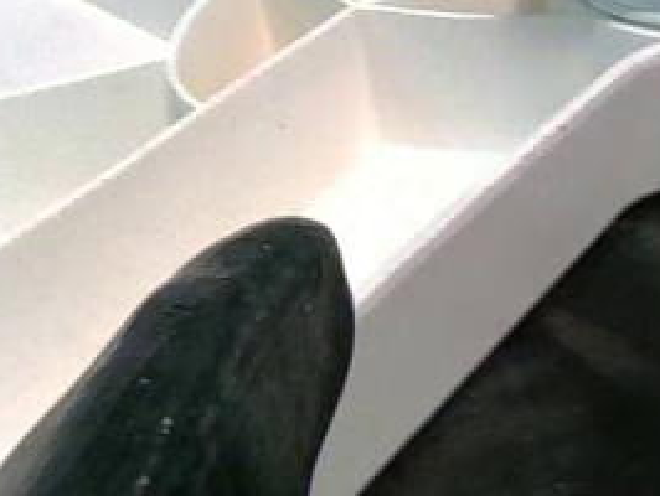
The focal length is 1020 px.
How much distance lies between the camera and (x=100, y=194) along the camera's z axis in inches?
6.26

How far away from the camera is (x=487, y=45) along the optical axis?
0.586 feet

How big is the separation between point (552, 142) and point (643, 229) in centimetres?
3.3

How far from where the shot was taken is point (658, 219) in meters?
0.172

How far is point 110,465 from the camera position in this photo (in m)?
0.066

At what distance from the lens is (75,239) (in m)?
0.158

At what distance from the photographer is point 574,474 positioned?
0.144m

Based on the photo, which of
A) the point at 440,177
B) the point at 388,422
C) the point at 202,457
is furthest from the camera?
the point at 440,177

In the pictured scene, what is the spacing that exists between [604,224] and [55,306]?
8.7 centimetres

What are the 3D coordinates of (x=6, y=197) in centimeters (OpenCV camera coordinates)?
(-5.5, -0.9, 18.9)

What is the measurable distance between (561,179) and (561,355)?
0.027 meters

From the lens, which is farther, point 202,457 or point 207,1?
point 207,1

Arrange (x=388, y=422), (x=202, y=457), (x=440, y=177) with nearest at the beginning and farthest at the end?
1. (x=202, y=457)
2. (x=388, y=422)
3. (x=440, y=177)

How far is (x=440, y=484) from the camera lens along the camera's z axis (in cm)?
14.8

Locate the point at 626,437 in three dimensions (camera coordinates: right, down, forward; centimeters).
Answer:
(4.3, 2.8, 14.6)

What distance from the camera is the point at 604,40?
171mm

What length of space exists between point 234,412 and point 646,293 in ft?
0.351

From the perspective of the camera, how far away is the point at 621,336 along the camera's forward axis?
15.8 cm

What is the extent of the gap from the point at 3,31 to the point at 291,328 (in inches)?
7.08

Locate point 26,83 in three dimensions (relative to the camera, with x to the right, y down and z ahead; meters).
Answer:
(-0.063, -0.035, 0.225)

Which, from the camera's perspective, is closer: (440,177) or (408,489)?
(408,489)

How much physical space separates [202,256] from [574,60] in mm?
102
